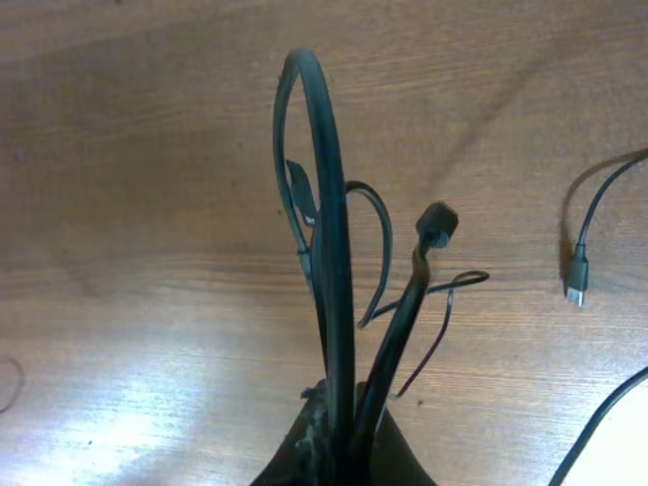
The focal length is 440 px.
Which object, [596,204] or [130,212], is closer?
[596,204]

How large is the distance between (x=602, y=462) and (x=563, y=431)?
37 millimetres

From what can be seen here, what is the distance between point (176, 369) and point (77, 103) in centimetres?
30.9

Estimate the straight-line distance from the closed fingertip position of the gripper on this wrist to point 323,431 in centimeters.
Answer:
2.6

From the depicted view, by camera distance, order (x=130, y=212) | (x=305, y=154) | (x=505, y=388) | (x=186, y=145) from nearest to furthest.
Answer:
1. (x=505, y=388)
2. (x=305, y=154)
3. (x=186, y=145)
4. (x=130, y=212)

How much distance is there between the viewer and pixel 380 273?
1.276 ft

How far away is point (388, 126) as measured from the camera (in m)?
0.38

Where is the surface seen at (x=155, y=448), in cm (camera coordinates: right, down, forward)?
(-18.4, 22.7, 49.2)

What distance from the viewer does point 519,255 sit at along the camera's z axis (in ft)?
1.14

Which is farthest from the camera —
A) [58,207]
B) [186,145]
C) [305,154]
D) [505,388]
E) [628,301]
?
[58,207]

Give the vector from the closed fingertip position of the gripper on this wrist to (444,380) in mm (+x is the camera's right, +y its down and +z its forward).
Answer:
(100, 85, 282)

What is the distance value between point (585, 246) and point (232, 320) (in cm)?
32.6

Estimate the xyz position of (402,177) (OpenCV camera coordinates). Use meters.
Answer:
(0.069, -0.057, 0.376)

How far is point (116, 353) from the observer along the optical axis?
50.0 cm

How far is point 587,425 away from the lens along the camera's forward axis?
0.34 m

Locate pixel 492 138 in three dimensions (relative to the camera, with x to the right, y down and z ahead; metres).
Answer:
(0.137, -0.085, 0.349)

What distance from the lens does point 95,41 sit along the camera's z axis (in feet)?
1.56

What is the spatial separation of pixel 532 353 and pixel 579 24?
260 millimetres

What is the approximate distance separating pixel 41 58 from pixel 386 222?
0.43 metres

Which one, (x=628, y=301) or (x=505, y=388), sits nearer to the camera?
(x=628, y=301)

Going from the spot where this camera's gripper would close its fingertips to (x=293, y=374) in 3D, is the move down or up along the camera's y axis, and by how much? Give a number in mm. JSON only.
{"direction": "down", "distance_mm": 93}

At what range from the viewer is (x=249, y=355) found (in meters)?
0.44

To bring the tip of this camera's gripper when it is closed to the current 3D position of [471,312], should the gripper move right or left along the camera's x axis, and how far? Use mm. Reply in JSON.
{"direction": "right", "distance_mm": 120}

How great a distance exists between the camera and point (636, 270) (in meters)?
0.32

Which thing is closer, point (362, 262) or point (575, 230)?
point (575, 230)

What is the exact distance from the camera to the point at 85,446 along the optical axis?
20.76 inches

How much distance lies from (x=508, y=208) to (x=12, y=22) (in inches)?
22.65
